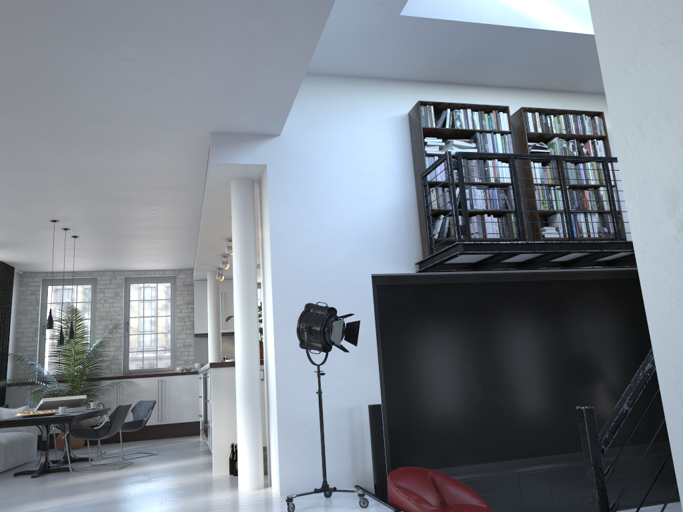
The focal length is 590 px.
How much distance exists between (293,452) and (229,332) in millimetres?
7007

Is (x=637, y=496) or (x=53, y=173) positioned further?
(x=53, y=173)

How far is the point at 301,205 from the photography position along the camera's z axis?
5723mm

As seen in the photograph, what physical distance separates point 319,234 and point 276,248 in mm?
447

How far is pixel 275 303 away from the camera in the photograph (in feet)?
17.8

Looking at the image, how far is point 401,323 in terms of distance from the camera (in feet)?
19.1

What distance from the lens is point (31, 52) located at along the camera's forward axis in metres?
4.13

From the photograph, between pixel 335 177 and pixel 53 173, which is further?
pixel 53 173

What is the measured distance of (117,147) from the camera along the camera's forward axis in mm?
5848

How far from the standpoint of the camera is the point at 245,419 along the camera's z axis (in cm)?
552

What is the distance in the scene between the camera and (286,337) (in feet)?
17.7

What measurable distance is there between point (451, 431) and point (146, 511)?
9.25ft

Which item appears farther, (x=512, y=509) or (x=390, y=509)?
(x=512, y=509)

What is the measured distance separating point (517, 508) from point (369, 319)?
2266mm

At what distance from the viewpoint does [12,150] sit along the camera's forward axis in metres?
5.76

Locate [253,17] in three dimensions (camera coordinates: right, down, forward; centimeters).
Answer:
(-58, -142, 389)

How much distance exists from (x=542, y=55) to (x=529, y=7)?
628mm

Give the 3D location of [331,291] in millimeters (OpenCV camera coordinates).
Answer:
(-92, 562, 5596)

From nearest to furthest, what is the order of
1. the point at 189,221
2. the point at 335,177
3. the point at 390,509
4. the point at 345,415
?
the point at 390,509, the point at 345,415, the point at 335,177, the point at 189,221

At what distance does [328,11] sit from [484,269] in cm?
317

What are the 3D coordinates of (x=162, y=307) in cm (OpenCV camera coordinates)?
(-371, 155, 1225)

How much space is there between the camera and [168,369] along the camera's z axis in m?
12.0

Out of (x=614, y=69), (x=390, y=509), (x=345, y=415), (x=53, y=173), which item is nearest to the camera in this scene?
(x=614, y=69)
